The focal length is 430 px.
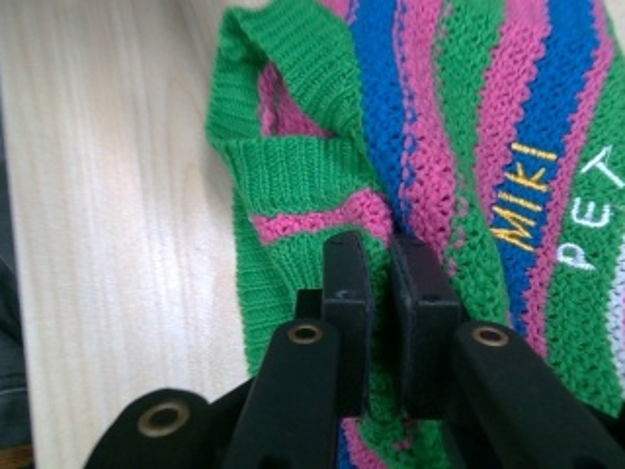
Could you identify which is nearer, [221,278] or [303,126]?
[303,126]

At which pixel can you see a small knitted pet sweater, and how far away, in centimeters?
[463,127], 9.6 centimeters

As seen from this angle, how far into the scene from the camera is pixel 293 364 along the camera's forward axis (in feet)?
0.20

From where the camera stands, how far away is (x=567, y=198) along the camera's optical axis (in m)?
0.10

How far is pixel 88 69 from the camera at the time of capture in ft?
0.60

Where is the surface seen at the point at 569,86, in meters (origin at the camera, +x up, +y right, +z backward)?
(0.037, 0.064, -0.102)

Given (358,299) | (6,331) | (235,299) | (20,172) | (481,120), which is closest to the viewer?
(358,299)

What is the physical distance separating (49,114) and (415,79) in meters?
0.16

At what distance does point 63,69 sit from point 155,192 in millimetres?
77

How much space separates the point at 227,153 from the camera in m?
0.12

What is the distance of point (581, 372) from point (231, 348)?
97 millimetres

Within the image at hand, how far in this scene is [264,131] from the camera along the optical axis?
5.20 inches

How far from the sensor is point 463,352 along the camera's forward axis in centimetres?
6.5

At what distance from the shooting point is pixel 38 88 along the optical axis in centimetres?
18.2

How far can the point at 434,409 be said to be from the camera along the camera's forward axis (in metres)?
0.08

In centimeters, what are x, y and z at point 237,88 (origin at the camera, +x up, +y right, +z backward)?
(4.6, -2.4, -13.6)

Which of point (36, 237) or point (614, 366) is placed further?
point (36, 237)

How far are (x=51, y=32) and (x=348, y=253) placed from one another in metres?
0.19
